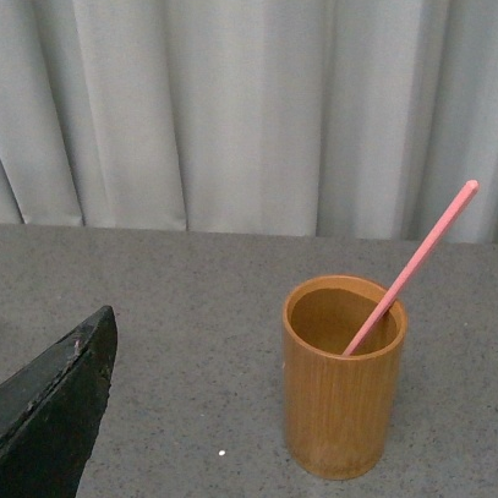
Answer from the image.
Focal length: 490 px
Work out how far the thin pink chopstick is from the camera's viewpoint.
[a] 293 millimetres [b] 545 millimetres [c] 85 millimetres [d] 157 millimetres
a
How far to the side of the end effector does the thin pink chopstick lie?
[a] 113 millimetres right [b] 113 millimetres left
a
